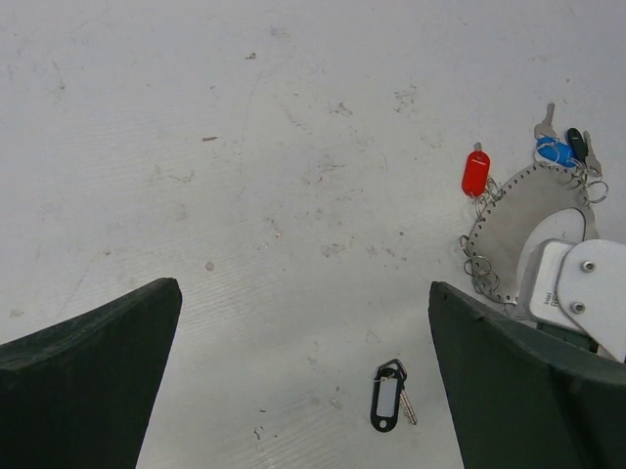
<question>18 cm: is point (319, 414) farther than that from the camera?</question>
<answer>Yes</answer>
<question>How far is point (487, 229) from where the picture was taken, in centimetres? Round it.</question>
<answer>39 cm</answer>
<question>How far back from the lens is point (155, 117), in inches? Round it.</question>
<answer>14 in</answer>
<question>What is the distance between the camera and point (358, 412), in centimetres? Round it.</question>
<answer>33 cm</answer>
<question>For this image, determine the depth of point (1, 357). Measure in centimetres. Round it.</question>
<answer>8 cm</answer>
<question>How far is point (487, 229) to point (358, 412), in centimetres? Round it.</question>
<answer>20 cm</answer>
